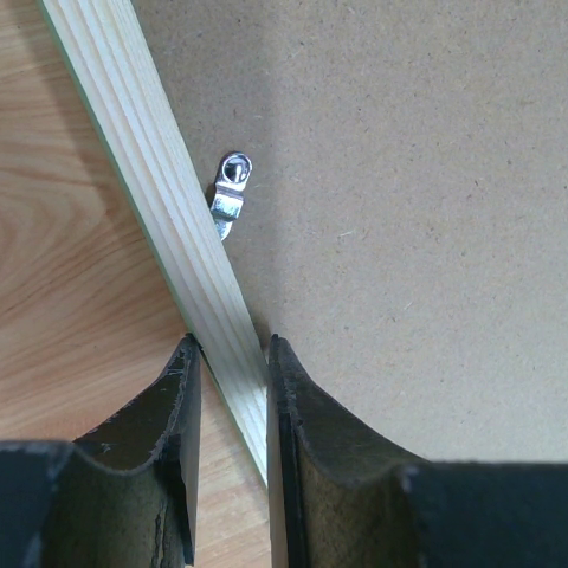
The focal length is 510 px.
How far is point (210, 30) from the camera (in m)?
0.115
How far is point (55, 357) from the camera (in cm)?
14.1
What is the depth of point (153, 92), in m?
0.114
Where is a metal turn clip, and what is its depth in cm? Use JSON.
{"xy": [232, 189], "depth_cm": 13.1}
